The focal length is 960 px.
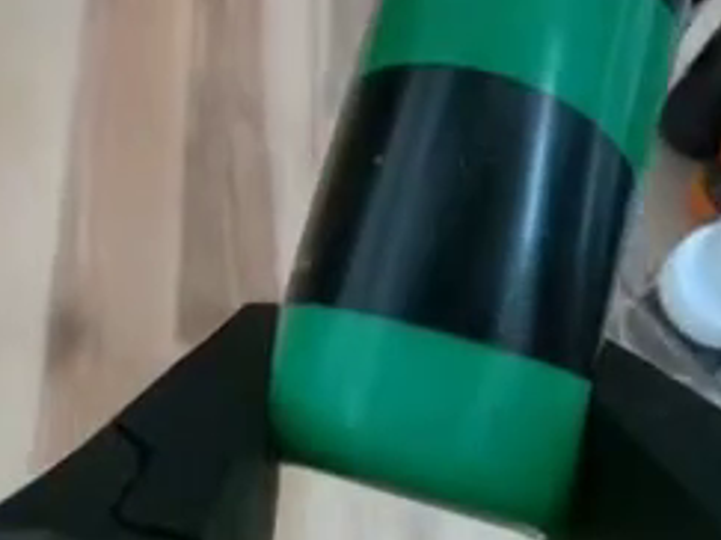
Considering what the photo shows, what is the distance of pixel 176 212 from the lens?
13.78 inches

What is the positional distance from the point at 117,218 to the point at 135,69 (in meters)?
0.065

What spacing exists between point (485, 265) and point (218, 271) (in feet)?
0.878

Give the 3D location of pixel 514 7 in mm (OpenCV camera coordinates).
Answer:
(14, -24, 87)

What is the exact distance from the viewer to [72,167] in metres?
0.351

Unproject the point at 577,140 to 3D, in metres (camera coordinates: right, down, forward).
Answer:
(0.019, -0.012, 0.086)

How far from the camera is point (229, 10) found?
38.9 cm

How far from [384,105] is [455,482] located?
0.034 metres

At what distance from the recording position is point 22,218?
34.0 cm

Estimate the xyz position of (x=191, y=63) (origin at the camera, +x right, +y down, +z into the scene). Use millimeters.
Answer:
(-68, -83, 376)

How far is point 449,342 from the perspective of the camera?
0.081 meters

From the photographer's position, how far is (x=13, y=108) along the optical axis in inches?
14.04

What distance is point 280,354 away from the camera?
87 mm

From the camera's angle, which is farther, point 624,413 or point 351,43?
point 351,43

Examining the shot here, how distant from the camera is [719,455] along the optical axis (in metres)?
0.073

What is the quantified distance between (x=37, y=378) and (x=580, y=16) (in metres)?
0.270

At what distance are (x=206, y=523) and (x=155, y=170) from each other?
0.304m

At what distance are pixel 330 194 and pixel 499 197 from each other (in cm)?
1.7

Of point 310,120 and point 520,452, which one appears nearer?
point 520,452

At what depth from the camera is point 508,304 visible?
3.23 inches
